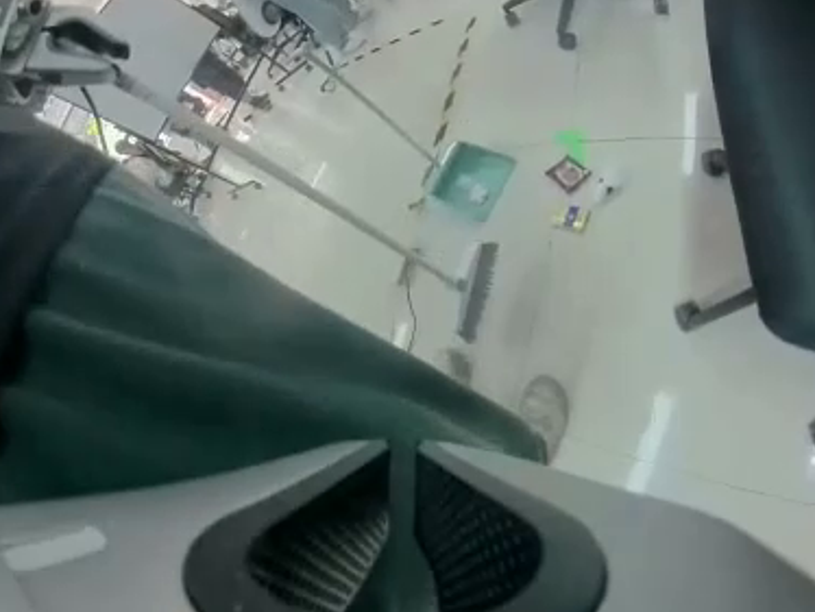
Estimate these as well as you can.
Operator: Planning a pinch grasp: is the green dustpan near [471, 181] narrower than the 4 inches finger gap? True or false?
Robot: false
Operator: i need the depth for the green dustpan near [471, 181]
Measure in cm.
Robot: 108.3 centimetres
